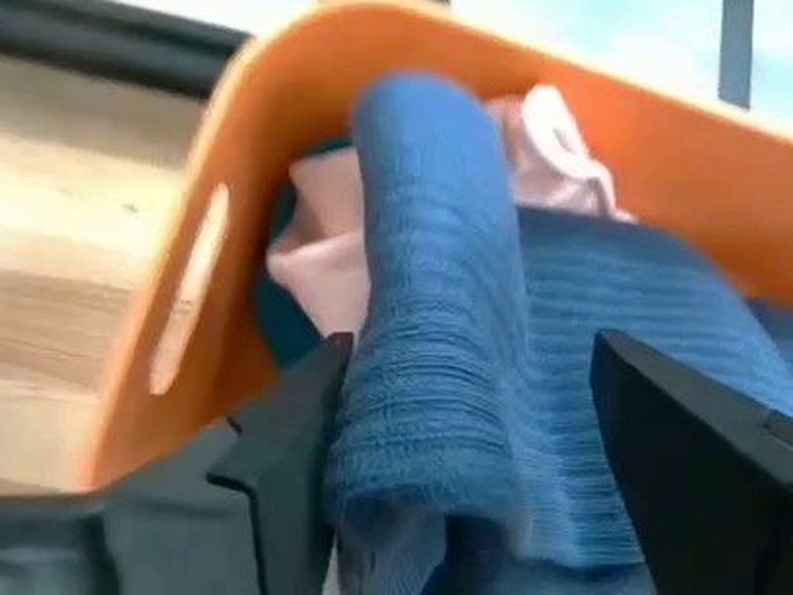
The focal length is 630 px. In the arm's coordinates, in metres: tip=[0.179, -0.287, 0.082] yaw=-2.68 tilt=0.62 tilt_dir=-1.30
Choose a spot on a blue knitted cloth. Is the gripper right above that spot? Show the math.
Blue knitted cloth: pixel (443, 229)
Spot straight below the gripper: (485, 352)
Offset right in the image ≈ -0.008 m
Offset up in the image ≈ 0.020 m
Image right, in the arm's axes = (cos(yaw), sin(yaw)) = (cos(-2.68), sin(-2.68)) = (-0.895, -0.445)
Image up, in the arm's axes = (-sin(yaw), cos(yaw)) = (0.445, -0.895)
Move = offset right × image right + offset up × image up = -0.008 × (-0.895, -0.445) + 0.020 × (0.445, -0.895) = (0.016, -0.014) m
Goal = tip + move = (0.179, -0.287) + (0.016, -0.014) = (0.195, -0.301) m
Distance to move = √(0.016² + (-0.014)²) = 0.021 m
Lined up (within 0.02 m)? 0.021 ≥ 0.02, so no
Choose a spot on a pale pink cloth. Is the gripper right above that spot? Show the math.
Pale pink cloth: pixel (557, 142)
Spot straight below the gripper: (485, 352)
Offset right in the image ≈ 0.024 m
Offset up in the image ≈ 0.050 m
Image right, in the arm's axes = (cos(yaw), sin(yaw)) = (cos(-2.68), sin(-2.68)) = (-0.895, -0.445)
Image up, in the arm's axes = (-sin(yaw), cos(yaw)) = (0.445, -0.895)
Move = offset right × image right + offset up × image up = 0.024 × (-0.895, -0.445) + 0.050 × (0.445, -0.895) = (0.001, -0.055) m
Goal = tip + move = (0.179, -0.287) + (0.001, -0.055) = (0.180, -0.342) m
Distance to move = √(0.001² + (-0.055)²) = 0.055 m
Lined up (within 0.02 m)? 0.055 ≥ 0.02, so no
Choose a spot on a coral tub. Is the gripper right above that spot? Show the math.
Coral tub: pixel (190, 266)
Spot straight below the gripper: (485, 352)
Offset right in the image ≈ -0.057 m
Offset up in the image ≈ 0.020 m
Image right, in the arm's axes = (cos(yaw), sin(yaw)) = (cos(-2.68), sin(-2.68)) = (-0.895, -0.445)
Image up, in the arm's axes = (-sin(yaw), cos(yaw)) = (0.445, -0.895)
Move = offset right × image right + offset up × image up = -0.057 × (-0.895, -0.445) + 0.020 × (0.445, -0.895) = (0.060, 0.007) m
Goal = tip + move = (0.179, -0.287) + (0.060, 0.007) = (0.239, -0.280) m
Distance to move = √(0.060² + 0.007²) = 0.060 m
Lined up (within 0.02 m)? 0.060 ≥ 0.02, so no
